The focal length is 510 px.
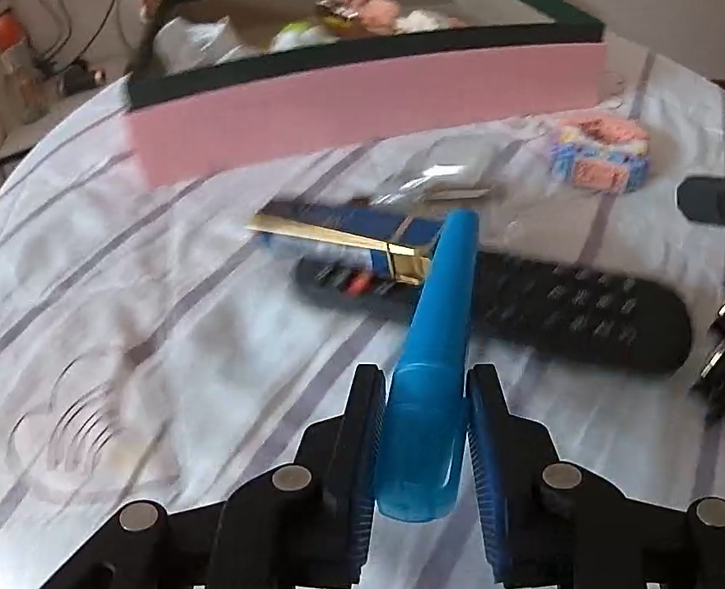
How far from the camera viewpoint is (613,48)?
0.356 metres

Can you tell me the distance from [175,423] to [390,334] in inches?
3.15

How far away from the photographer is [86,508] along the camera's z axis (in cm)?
13.6

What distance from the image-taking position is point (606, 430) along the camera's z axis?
0.471 ft

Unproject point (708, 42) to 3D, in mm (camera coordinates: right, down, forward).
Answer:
(1474, -1068, 1607)

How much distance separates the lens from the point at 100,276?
0.672 feet

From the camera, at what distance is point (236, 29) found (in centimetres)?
40.3

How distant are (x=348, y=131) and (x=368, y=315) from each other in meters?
0.124

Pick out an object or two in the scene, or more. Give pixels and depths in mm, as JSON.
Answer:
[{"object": "striped white bedsheet", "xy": [186, 350], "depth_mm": 177}, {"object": "long pink open-topped box", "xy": [365, 103], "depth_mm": 253}, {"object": "black button-covered remote control", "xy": [555, 318], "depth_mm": 161}]

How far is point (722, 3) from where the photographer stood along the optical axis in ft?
4.819

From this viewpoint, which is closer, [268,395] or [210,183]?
[268,395]

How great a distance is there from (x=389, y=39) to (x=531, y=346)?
167mm

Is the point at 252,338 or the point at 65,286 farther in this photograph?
the point at 65,286

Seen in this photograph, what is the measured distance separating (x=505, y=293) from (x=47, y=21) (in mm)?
1404

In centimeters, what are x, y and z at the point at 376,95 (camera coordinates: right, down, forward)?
(0.6, -10.3, 25.1)

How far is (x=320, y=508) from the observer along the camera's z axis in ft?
0.242

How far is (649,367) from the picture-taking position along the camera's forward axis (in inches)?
5.79

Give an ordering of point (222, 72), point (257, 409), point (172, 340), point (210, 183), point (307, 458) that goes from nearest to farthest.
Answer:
1. point (307, 458)
2. point (257, 409)
3. point (172, 340)
4. point (222, 72)
5. point (210, 183)
